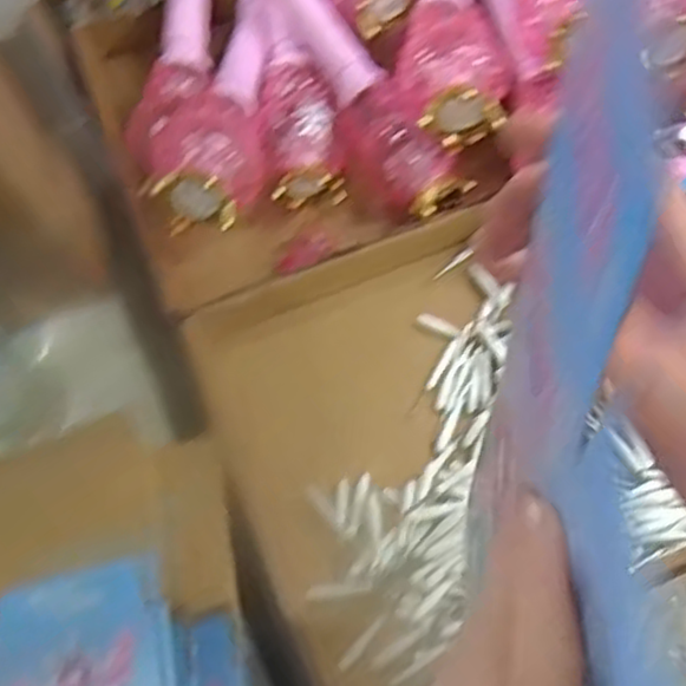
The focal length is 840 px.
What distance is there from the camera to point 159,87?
85.3 centimetres

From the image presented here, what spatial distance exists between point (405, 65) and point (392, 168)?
0.309 feet

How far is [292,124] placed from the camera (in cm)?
78.4

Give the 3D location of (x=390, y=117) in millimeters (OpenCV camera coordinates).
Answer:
(45, -212, 788)

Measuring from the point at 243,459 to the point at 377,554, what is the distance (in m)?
0.141

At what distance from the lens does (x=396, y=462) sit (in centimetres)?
77.1

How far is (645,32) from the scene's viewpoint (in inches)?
29.18

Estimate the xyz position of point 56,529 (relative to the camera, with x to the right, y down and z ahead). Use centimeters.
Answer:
(-16.1, 10.5, 48.6)

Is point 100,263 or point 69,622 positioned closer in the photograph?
point 69,622

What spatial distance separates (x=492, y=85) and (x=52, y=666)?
1.814 ft

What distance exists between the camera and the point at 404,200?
0.802 metres

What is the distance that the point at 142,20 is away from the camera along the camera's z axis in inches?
35.95

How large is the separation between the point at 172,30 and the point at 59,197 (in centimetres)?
26.4

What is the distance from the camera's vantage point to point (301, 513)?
2.395 feet

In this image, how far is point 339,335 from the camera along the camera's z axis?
76.7 centimetres

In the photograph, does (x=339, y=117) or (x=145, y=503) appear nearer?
(x=145, y=503)

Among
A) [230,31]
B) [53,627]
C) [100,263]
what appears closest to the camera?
[53,627]

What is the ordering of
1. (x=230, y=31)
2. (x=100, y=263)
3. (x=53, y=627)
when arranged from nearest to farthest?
(x=53, y=627), (x=100, y=263), (x=230, y=31)

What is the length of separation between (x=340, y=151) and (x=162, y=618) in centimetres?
47.4

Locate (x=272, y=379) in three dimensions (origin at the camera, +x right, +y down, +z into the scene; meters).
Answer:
(-0.062, 0.032, 0.749)

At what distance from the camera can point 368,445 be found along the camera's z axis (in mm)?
768

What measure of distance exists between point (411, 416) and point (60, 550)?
0.371m

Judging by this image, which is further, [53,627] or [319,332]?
[319,332]
